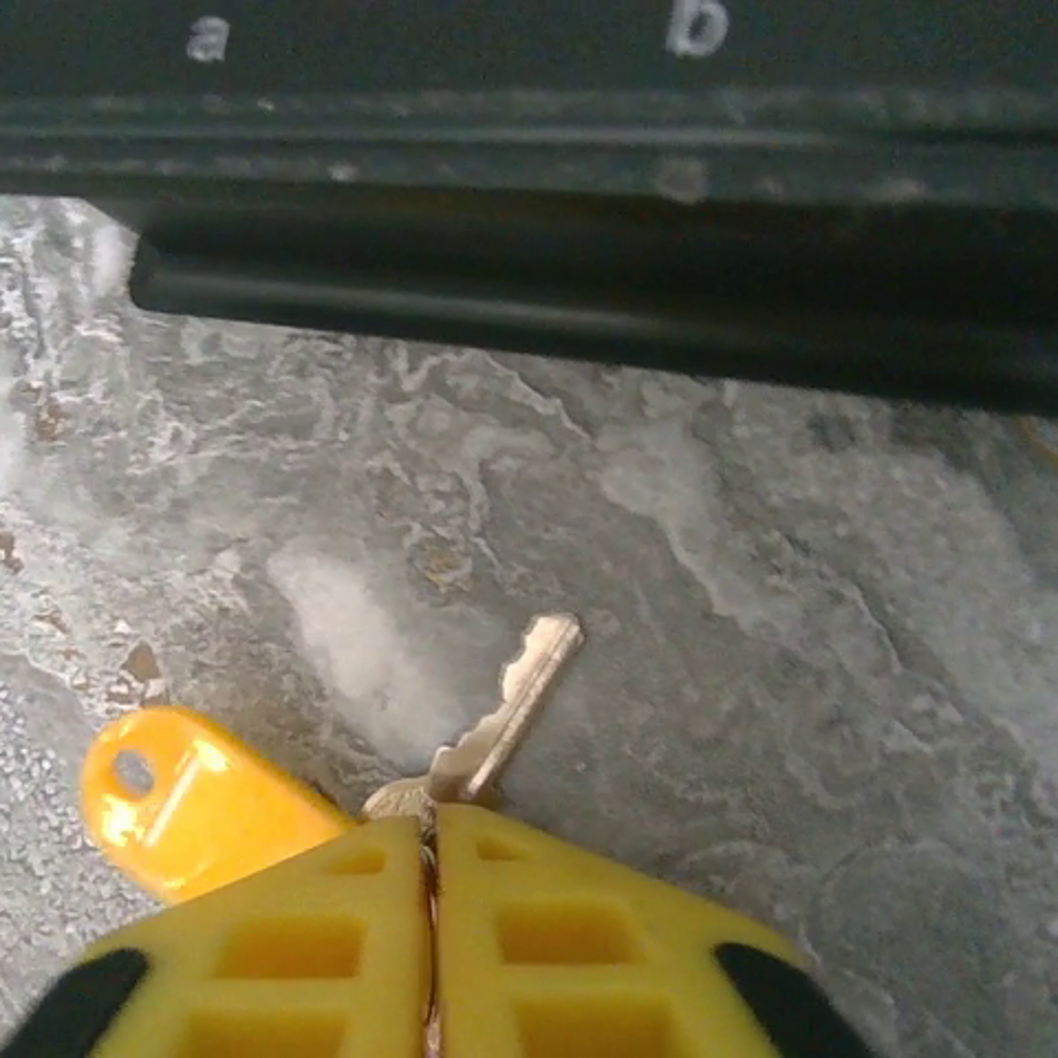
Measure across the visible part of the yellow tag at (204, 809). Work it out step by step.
Actual span ~ 1.9 cm
Endpoints: (150, 891), (246, 748)
Apparent span = sqrt((246 - 150)**2 + (891 - 748)**2) = 172 px
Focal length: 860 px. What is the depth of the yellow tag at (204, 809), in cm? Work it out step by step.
Depth = focal length * actual span / apparent span = 860 * 1.9 / 172 = 9.5 cm
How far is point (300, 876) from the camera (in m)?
0.076
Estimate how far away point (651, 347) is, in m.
0.091
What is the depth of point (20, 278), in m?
0.133
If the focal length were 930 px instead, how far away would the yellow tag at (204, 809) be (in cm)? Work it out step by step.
Depth = focal length * actual span / apparent span = 930 * 1.9 / 172 = 10.3 cm
